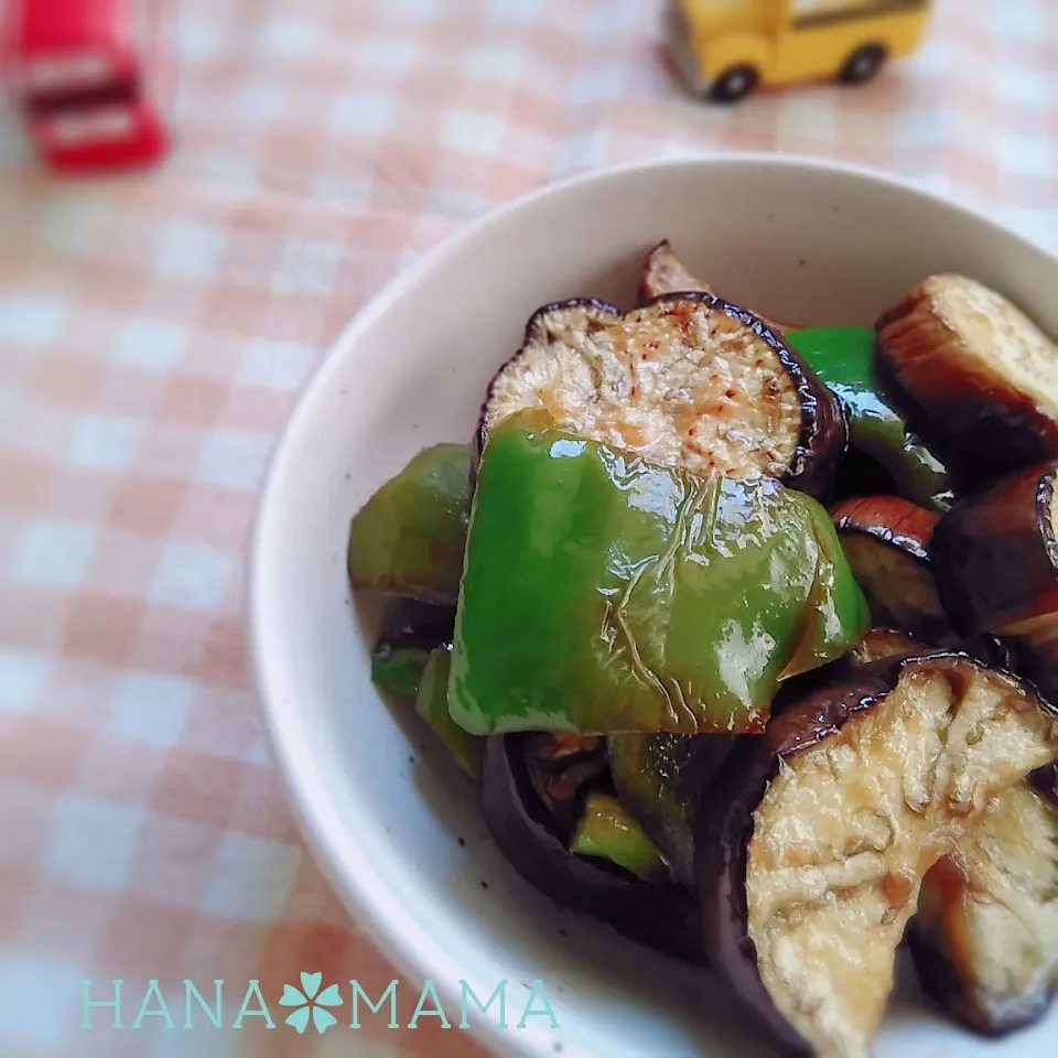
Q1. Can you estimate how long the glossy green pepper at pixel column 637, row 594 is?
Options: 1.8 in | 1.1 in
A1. 1.8 in

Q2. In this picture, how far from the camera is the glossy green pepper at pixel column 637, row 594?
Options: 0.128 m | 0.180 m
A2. 0.180 m

